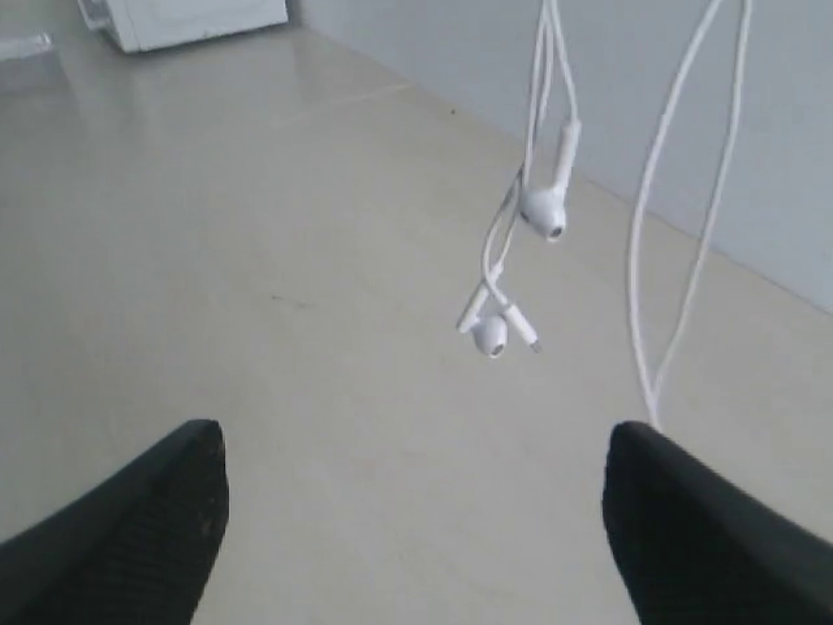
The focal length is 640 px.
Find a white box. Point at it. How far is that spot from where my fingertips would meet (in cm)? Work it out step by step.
Where the fingertips would meet: at (411, 458), depth ≈ 12.0 cm
White box: at (197, 20), depth ≈ 112.2 cm
Forward = object depth − fingertip depth = 112.2 − 12.0 = 100.2 cm
Right of the fingertips ≈ -37.6 cm
Down from the fingertips ≈ -49.7 cm
Total distance = √(forward² + right² + down²) = √(100.2² + (-37.6)² + (-49.7)²) = 118.0 cm
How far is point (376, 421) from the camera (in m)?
0.446
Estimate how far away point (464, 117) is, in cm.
84.0
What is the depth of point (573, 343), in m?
0.501
